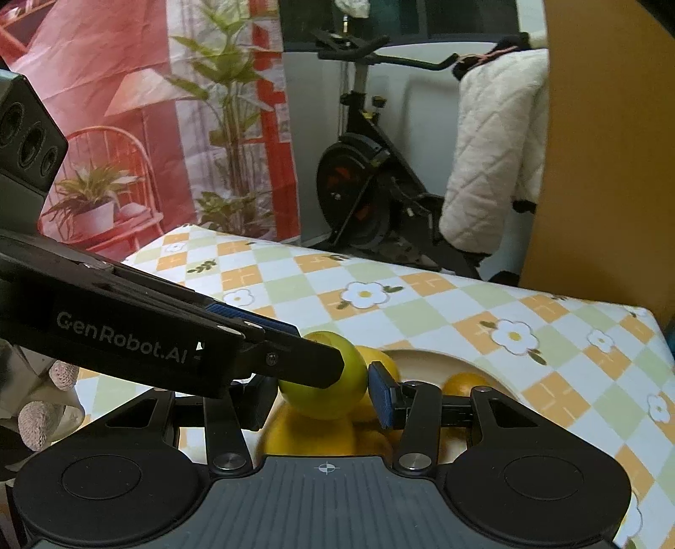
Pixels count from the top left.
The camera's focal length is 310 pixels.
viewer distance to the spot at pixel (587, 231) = 35.0 cm
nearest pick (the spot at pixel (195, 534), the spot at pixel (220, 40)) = The spot at pixel (195, 534)
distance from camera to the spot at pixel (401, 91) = 111.7 cm
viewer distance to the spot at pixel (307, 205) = 151.2 cm
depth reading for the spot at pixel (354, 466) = 5.5 cm
